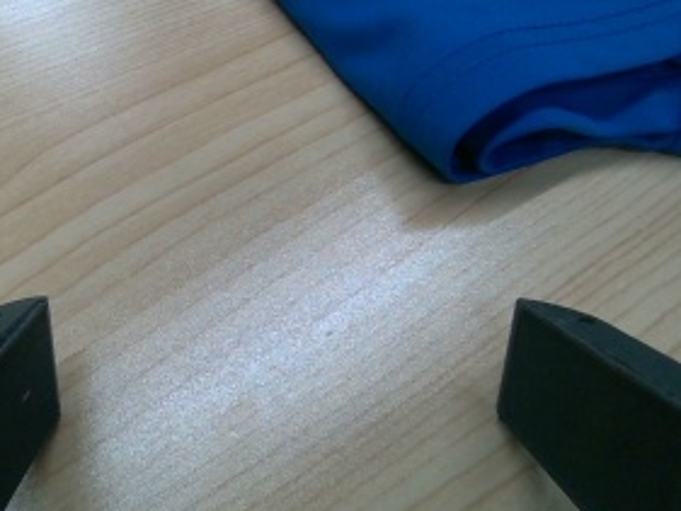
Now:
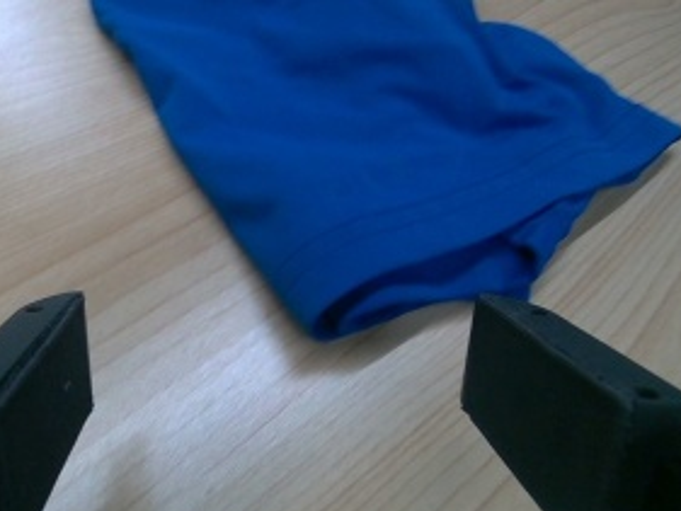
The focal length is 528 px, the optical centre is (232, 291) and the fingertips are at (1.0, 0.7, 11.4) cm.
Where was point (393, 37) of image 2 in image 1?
out of view
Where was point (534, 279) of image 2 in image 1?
out of view
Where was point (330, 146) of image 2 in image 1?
out of view
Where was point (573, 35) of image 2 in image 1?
out of view
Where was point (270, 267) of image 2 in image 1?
[387, 106]
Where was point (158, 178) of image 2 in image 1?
[253, 20]
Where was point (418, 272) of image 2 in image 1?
[575, 96]
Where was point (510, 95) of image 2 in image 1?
out of view
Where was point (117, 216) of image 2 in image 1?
[208, 57]
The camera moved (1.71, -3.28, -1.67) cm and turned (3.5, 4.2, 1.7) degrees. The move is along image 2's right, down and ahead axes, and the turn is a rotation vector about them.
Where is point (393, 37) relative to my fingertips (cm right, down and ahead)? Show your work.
In image 1: out of view, so can't triangulate
Depth ≈ 19.3 cm
Right of the camera = (x - centre x) * depth / focal length = (393 - 232) * 19.3 / 528 = 5.9 cm
Down from the camera = (y - centre y) * depth / focal length = (37 - 291) * 19.3 / 528 = -9.3 cm
From the fingertips = (right, down, depth) - fingertips = (5.9, -9.3, 19.3) - (1.0, 0.7, 11.4) = (4.9, -10.0, 7.9) cm
Between the fingers? no
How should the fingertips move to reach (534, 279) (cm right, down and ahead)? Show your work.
In image 1: out of view, so can't triangulate
Depth ≈ 14.7 cm
Right of the camera = (x - centre x) * depth / focal length = (534 - 232) * 14.7 / 528 = 8.4 cm
Down from the camera = (y - centre y) * depth / focal length = (279 - 291) * 14.7 / 528 = -0.3 cm
From the fingertips = (right, down, depth) - fingertips = (8.4, -0.3, 14.7) - (1.0, 0.7, 11.4) = (7.4, -1.0, 3.3) cm
Between the fingers? no
